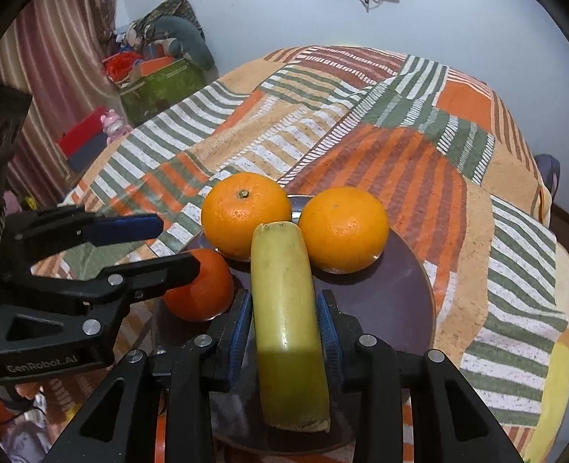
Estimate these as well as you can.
Operator: which one is more distant the point at (286, 323) or the point at (194, 66)
Robot: the point at (194, 66)
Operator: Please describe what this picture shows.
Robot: A black gripper is positioned around a pale yellow-green, elongated object on a dark round plate that also holds two orange fruits and a reddish round item, all on a striped cloth.
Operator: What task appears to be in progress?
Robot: Grasping or placing an elongated item
Operator: How far is the point at (449, 263) from where the picture was taken?
Robot: around 14.8 cm
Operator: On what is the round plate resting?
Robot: A striped, patterned cloth
